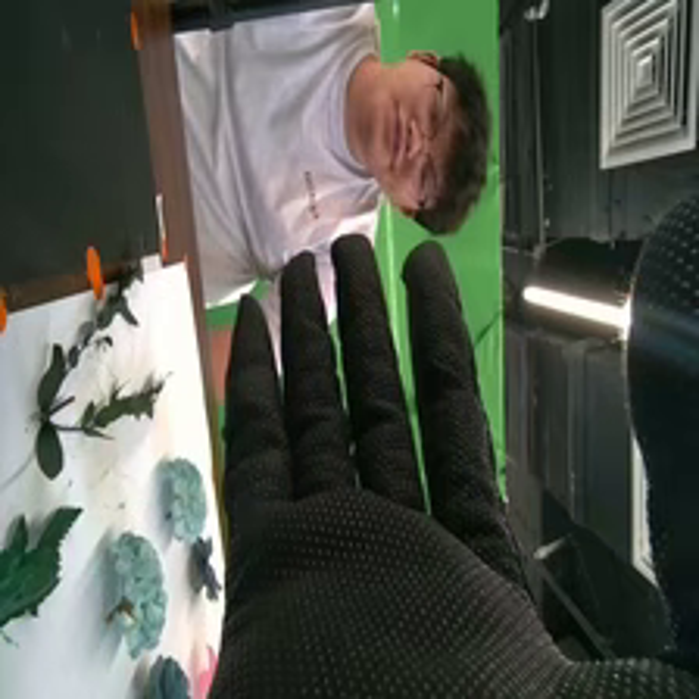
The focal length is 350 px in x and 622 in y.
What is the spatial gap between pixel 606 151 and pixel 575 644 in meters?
1.911

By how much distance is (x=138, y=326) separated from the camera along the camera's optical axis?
0.267 metres

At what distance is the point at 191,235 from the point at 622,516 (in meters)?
2.238

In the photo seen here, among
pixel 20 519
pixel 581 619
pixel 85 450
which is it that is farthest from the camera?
pixel 581 619

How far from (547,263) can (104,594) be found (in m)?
2.517

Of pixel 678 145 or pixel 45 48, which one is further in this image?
pixel 678 145

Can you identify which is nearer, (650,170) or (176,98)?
(176,98)

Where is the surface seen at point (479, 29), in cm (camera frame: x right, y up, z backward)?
(46.3, 65.6, -128.6)

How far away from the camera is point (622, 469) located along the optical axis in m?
1.828

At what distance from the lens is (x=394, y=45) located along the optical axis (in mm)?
1245

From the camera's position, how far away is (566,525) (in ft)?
7.505

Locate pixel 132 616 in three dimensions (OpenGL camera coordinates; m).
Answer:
(-0.127, -0.087, -0.202)

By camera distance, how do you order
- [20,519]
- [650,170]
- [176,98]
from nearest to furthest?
[20,519] < [176,98] < [650,170]

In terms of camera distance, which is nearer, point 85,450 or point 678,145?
point 85,450

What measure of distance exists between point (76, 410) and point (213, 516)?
0.748ft

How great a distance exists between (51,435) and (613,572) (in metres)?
2.608

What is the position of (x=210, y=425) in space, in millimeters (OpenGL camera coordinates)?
(-171, -53, -423)

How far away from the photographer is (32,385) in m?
0.163

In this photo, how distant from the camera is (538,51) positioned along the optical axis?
221.2 cm

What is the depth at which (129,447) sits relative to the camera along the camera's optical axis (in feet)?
0.786

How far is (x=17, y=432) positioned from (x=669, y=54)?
230.9 cm

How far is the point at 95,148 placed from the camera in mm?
232

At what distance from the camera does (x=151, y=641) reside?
0.204 meters
